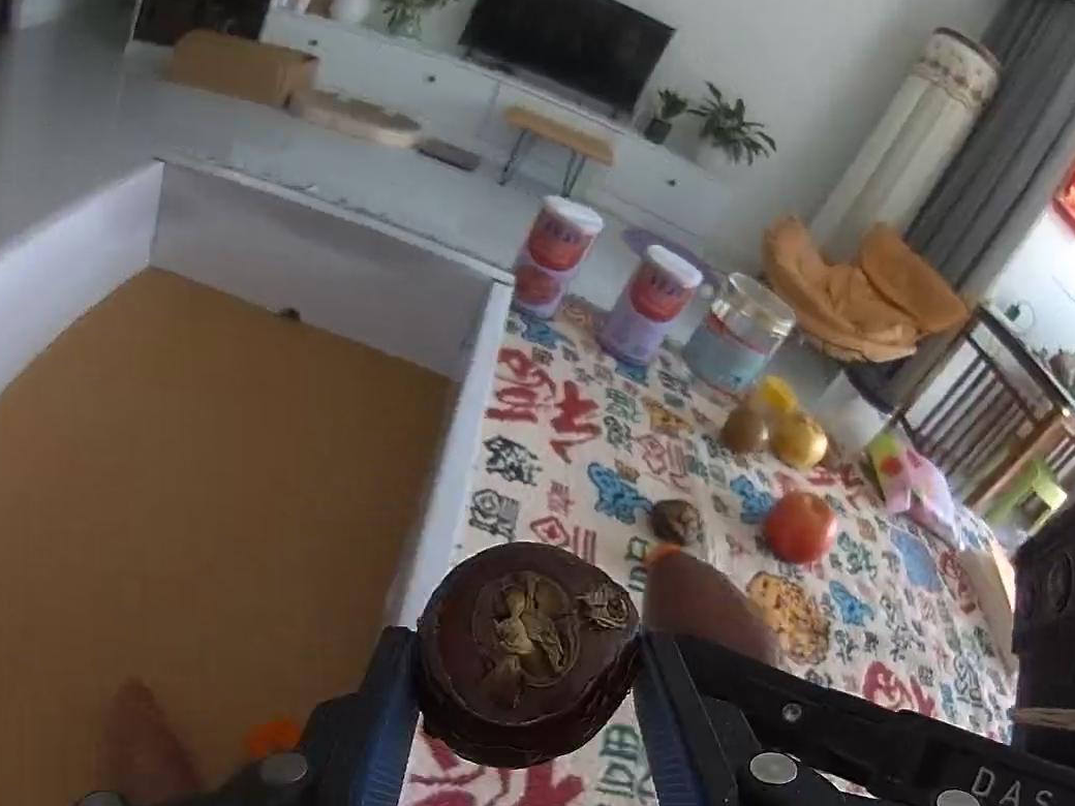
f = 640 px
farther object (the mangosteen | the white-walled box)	the white-walled box
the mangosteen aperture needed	4.0 cm
